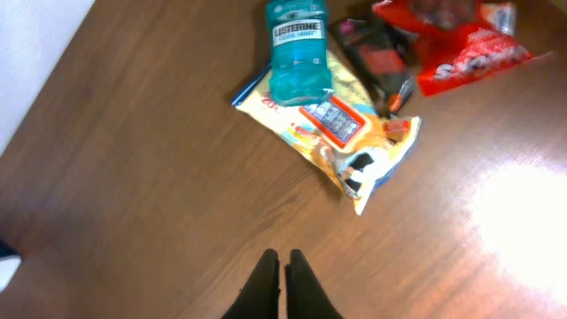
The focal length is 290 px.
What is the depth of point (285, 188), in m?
0.41
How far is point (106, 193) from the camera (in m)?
0.46
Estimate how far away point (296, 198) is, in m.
0.40
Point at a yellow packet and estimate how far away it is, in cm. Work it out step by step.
Position in the image: (355, 143)
Edges: (300, 152), (360, 83)
Size in the image = √((360 − 300)² + (152 − 83)²) = 91 px
Real size ≈ 11.3 cm
Distance from the camera = focal length × real size ÷ size in the image = 290 × 11.3 ÷ 91 = 36.0 cm
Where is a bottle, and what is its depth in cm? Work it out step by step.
Position in the image: (299, 81)
Edges: (272, 53), (325, 51)
Size in the image = √((325 − 272)² + (53 − 51)²) = 53 px
Real size ≈ 6.3 cm
Distance from the camera = focal length × real size ÷ size in the image = 290 × 6.3 ÷ 53 = 34.5 cm
